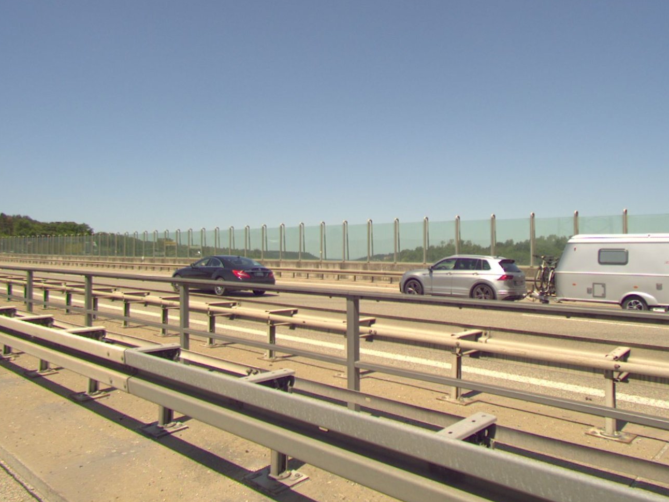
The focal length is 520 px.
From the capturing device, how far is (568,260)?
14.8 m

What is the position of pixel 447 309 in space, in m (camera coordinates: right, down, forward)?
(3.42, 1.71, 15.50)

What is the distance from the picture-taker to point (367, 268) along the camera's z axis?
30.5 m

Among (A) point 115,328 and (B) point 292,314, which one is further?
(A) point 115,328

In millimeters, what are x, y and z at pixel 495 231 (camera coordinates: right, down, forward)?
(7950, -935, 25059)

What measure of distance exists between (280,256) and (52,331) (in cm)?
2721

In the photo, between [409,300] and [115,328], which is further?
[409,300]

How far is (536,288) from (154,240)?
132ft

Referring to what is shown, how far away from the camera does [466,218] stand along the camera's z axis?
2650 cm

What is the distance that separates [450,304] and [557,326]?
6117 millimetres

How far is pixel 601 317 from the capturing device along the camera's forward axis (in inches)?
539

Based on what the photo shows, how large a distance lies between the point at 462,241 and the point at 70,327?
20.3 metres

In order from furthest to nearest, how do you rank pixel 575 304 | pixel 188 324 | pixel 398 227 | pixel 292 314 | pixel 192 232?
pixel 192 232 → pixel 398 227 → pixel 575 304 → pixel 188 324 → pixel 292 314

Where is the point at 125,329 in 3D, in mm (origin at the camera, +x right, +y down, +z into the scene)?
(-3559, 1299, 9026)

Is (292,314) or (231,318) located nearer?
(292,314)

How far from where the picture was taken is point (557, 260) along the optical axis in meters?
14.9

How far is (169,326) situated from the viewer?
31.8 ft

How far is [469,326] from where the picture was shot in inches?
450

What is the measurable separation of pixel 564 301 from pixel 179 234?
1465 inches

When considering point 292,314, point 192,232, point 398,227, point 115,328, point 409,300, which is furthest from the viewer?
point 192,232

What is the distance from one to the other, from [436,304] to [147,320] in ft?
30.5

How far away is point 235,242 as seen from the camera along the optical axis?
40115 mm

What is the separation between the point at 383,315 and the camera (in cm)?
1324
